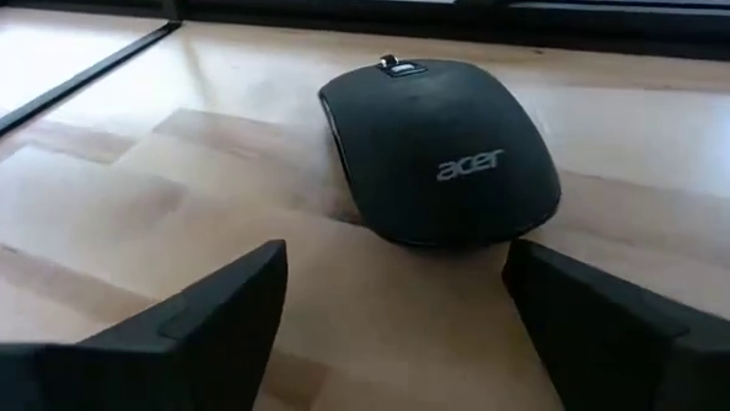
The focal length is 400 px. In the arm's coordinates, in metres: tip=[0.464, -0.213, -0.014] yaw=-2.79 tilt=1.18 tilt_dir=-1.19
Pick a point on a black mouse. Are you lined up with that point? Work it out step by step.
Black mouse: at (436, 151)
Going straight down, the gripper lands at: (405, 294)
Offset right in the picture ≈ 0.013 m
Offset up in the picture ≈ 0.039 m
Picture right, in the arm's axes = (cos(yaw), sin(yaw)) = (cos(-2.79), sin(-2.79)) = (-0.939, -0.344)
Picture up, in the arm's axes = (-sin(yaw), cos(yaw)) = (0.344, -0.939)
Move = offset right × picture right + offset up × picture up = 0.013 × (-0.939, -0.344) + 0.039 × (0.344, -0.939) = (0.001, -0.041) m
New position = tip + move = (0.464, -0.213) + (0.001, -0.041) = (0.465, -0.254) m
Distance to move = √(0.001² + (-0.041)²) = 0.041 m
Lined up (within 0.02 m)? 0.041 ≥ 0.02, so no
